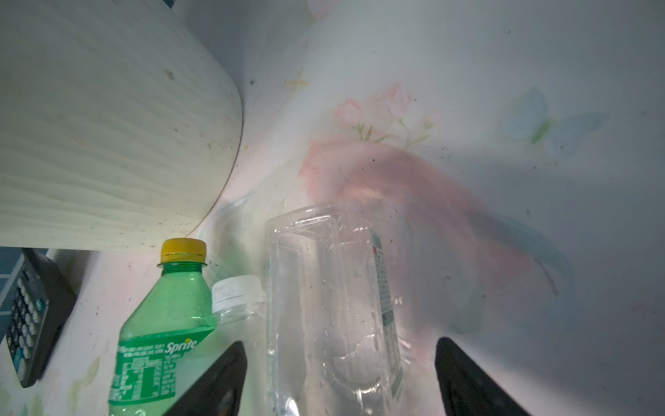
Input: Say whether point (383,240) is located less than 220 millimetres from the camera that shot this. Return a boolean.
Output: true
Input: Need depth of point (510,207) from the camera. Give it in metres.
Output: 0.132 metres
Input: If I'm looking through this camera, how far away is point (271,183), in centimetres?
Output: 20.7 centimetres
